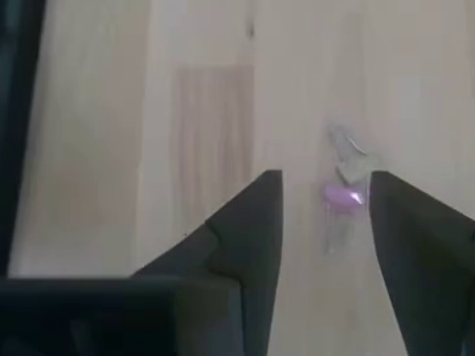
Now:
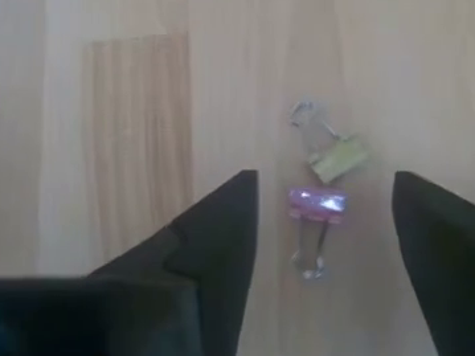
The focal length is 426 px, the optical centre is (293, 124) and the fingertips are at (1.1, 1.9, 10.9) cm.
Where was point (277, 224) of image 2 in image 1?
[313, 212]
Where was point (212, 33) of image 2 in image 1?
[272, 68]
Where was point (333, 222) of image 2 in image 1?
[353, 213]
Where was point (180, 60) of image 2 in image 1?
[247, 86]
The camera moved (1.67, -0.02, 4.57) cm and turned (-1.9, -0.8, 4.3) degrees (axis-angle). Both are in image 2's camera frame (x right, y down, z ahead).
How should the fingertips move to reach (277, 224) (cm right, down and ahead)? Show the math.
In image 1: (313, 212)
Lens distortion: small
With the camera's turn undone = (313, 212) rotated by (1.9, 0.8, -4.3) degrees = (325, 195)
Shift in x = 325 − 277 = 48 px
Pixels from centre = 325 − 293 = 32 px
Depth = (focal length × move right − pixels from centre × move ahead) / shift = (426 × 1.67 − 32 × 4.57) / 48 = (711.42 − 146.24) / 48 = 565.18 / 48 = 11.8 cm
Right of the camera = (x − centre x) × depth / focal length = (277 − 293) × 11.8 / 426 = -0.4 cm
Down from the camera = (y − centre y) × depth / focal length = (224 − 124) × 11.8 / 426 = 2.8 cm
Offset = (right, down, depth) − fingertips = (-0.4, 2.8, 11.8) − (1.1, 1.9, 10.9) = (-1.5, 0.9, 0.9) cm
If I closed now, would that point be between the fingertips? maybe
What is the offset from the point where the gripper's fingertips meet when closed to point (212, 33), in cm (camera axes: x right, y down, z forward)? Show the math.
In image 1: (272, 68)
Lens distortion: small
With the camera's turn undone = (272, 68) rotated by (1.9, 0.8, -4.3) degrees = (273, 55)
Shift in x = 273 − 212 = 61 px
Pixels from centre = 273 − 293 = -20 px
Depth = (focal length × move right − pixels from centre × move ahead) / shift = (426 × 1.67 − (-20) × 4.57) / 61 = (711.42 − (-91.4)) / 61 = 802.82 / 61 = 13.2 cm
Right of the camera = (x − centre x) × depth / focal length = (212 − 293) × 13.2 / 426 = -2.5 cm
Down from the camera = (y − centre y) × depth / focal length = (33 − 124) × 13.2 / 426 = -2.8 cm
Offset = (right, down, depth) − fingertips = (-2.5, -2.8, 13.2) − (1.1, 1.9, 10.9) = (-3.6, -4.7, 2.3) cm
If I closed now, would that point be between the fingertips? no
